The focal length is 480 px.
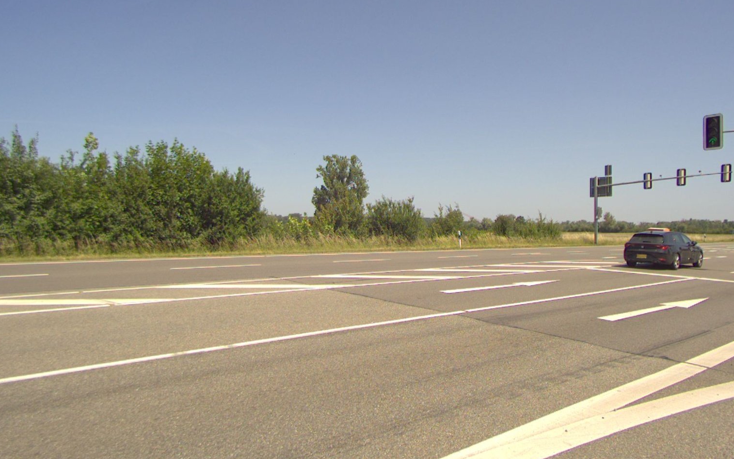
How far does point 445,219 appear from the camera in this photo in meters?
35.3

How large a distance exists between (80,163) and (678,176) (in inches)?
1700

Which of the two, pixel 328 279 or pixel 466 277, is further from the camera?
pixel 466 277

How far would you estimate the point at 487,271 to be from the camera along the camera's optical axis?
14.5 metres

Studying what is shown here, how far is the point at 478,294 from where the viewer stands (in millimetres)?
9890

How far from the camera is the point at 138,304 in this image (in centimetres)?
789

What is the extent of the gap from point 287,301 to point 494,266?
9.51 meters

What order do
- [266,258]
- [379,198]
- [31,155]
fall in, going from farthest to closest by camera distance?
[379,198]
[31,155]
[266,258]

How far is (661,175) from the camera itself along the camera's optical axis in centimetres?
4107

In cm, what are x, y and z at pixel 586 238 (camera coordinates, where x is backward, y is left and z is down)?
(-4532, -2055, 83)

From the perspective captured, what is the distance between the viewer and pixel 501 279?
41.4 ft

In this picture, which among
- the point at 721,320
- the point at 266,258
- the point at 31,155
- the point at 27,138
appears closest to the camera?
the point at 721,320

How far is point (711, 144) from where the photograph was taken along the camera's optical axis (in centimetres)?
1936

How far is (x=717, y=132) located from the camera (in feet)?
63.0

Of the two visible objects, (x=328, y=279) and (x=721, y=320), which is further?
(x=328, y=279)

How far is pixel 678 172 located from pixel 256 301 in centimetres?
4264

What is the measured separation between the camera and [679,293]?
36.1ft

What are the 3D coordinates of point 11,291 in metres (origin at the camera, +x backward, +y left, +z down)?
(-8.65, 6.53, 1.10)

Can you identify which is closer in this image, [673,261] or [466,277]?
[466,277]

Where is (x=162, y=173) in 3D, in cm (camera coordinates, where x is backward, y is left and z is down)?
(-2091, 908, -236)

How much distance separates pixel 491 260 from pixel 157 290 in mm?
12620

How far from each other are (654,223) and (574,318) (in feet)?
254

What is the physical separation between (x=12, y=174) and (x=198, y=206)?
708cm
